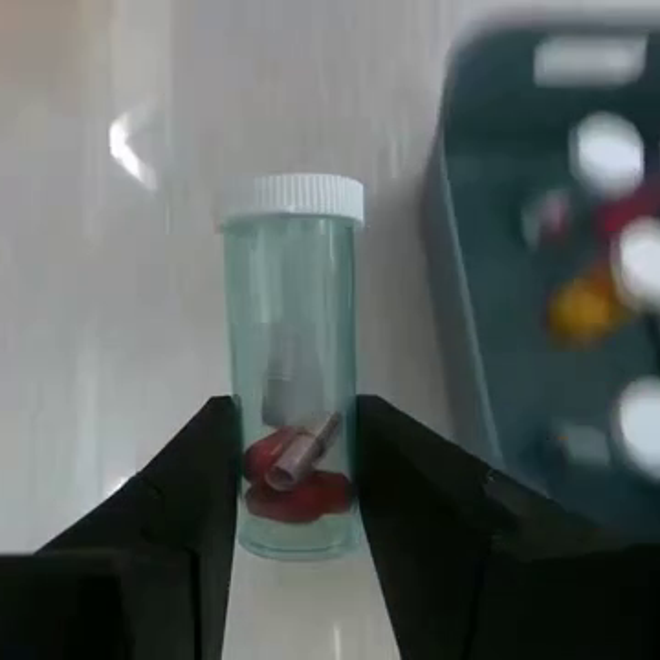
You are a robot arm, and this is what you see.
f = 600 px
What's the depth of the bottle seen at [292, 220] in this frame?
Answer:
9.5 centimeters
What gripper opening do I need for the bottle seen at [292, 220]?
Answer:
2.0 centimeters
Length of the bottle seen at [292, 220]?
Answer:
6.0 centimeters
